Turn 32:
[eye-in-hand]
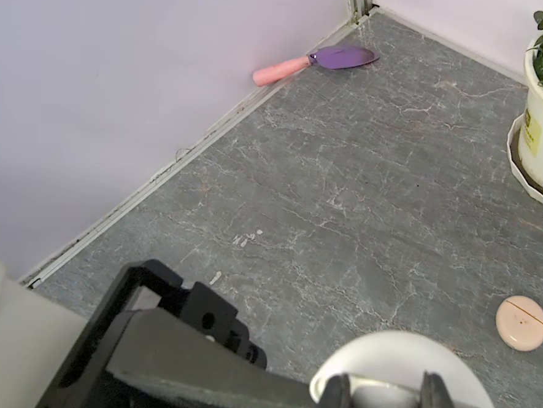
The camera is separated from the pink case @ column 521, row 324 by 0.369 m.
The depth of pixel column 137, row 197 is 0.644 m.
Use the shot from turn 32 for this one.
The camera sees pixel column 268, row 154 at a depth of 0.601 m.
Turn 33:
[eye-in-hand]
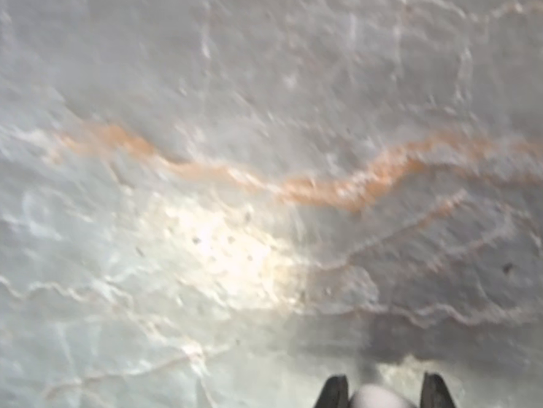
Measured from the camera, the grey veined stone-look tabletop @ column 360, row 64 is 0.087 m away.
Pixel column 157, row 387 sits 0.127 m from the camera.
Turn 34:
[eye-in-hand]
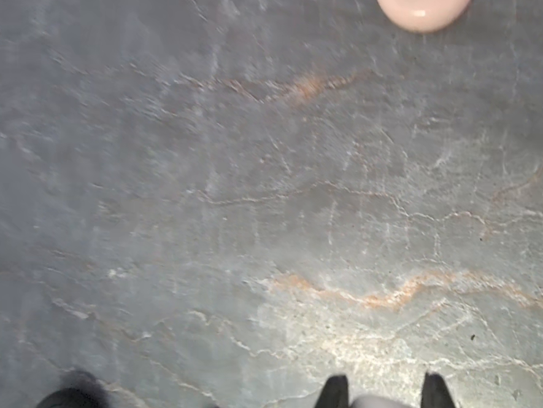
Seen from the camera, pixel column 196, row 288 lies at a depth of 0.272 m.
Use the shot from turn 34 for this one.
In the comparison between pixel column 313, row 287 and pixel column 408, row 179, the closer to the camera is pixel column 408, row 179.
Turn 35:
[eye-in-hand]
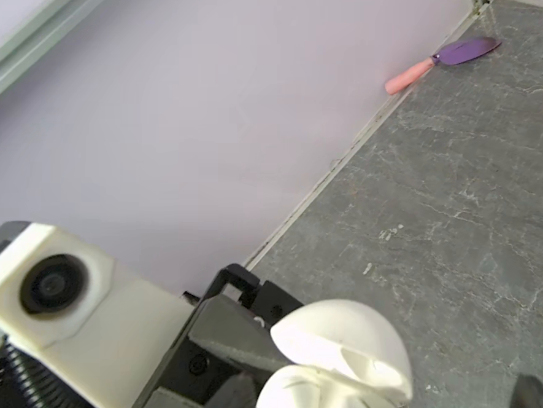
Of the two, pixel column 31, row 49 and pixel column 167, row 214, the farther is pixel column 167, row 214.
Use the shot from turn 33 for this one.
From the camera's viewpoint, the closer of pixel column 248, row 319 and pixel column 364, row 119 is pixel column 364, row 119.
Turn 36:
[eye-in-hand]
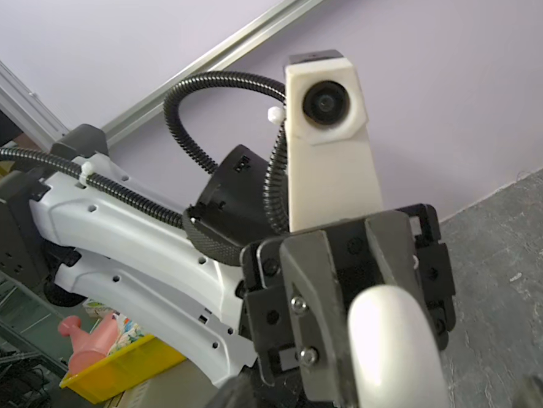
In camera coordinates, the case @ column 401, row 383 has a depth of 0.101 m.
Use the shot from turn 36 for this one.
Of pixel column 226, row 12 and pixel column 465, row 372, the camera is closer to pixel column 465, row 372.
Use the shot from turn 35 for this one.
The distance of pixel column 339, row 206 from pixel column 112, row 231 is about 0.308 m.
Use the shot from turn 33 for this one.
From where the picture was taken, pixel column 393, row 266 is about 0.098 m away.
